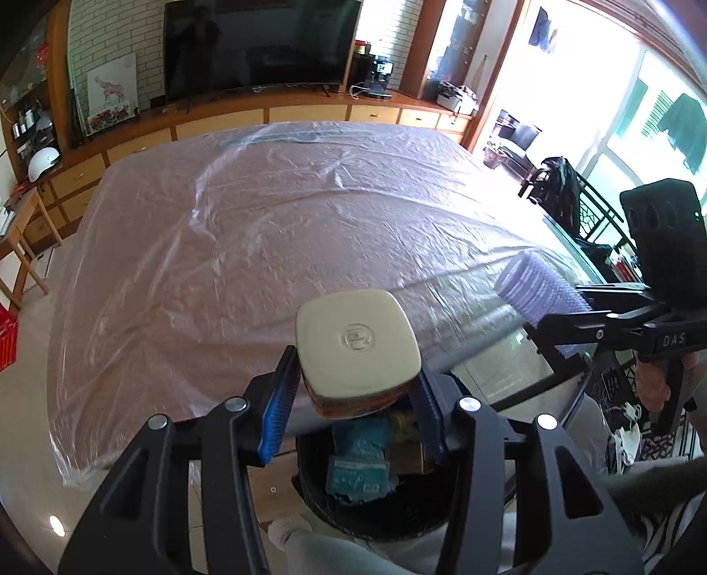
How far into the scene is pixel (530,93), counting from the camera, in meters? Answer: 2.071 meters
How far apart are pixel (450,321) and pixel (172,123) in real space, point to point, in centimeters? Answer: 170.0 centimeters
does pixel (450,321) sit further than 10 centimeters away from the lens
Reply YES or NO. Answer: YES
